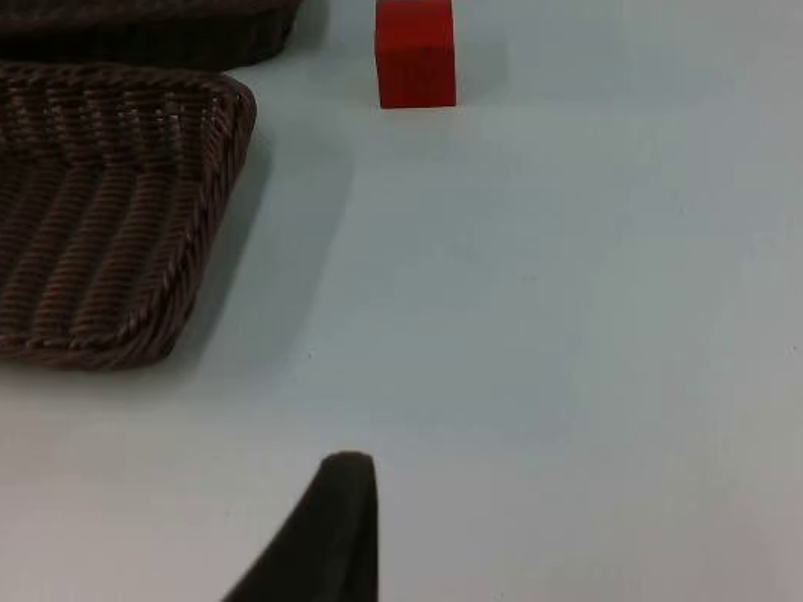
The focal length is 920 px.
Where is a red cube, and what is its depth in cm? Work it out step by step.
Position in the image: (412, 35)
Edges: (376, 54), (453, 51)
Apparent span = sqrt((453 - 376)**2 + (54 - 51)**2) = 77 px
True span ~ 4.7 cm
Distance from the camera = focal length * true span / apparent span = 920 * 4.7 / 77 = 56.2 cm
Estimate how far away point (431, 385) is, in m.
0.459
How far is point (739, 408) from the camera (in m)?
0.441
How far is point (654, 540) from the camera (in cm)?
40.2
